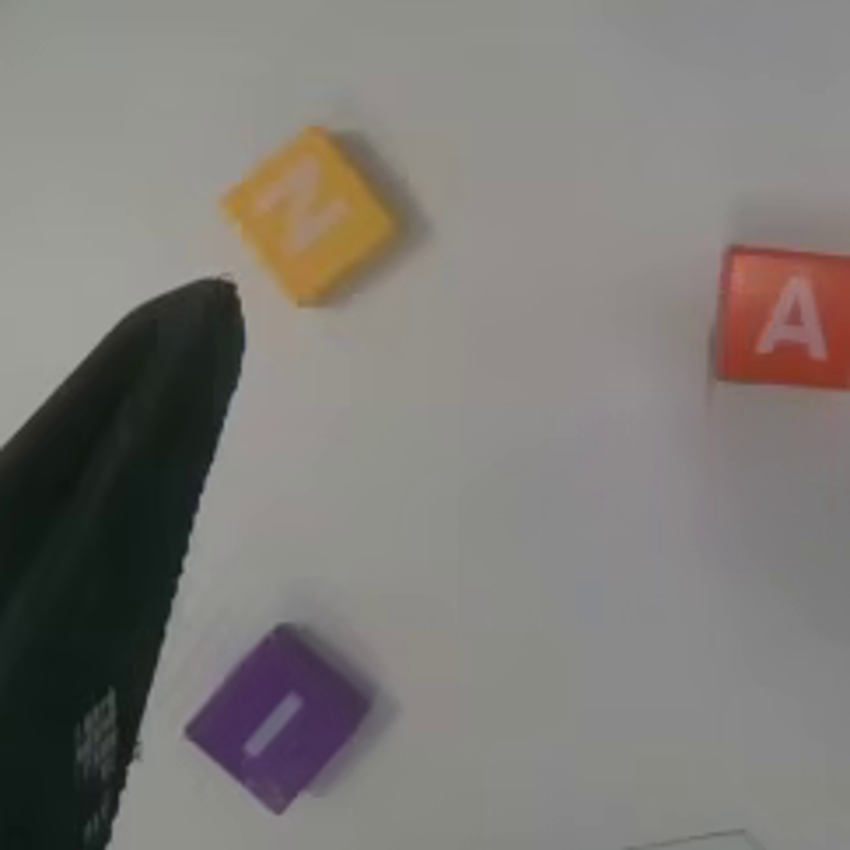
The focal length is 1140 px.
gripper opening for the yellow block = 3cm
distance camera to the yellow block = 25cm
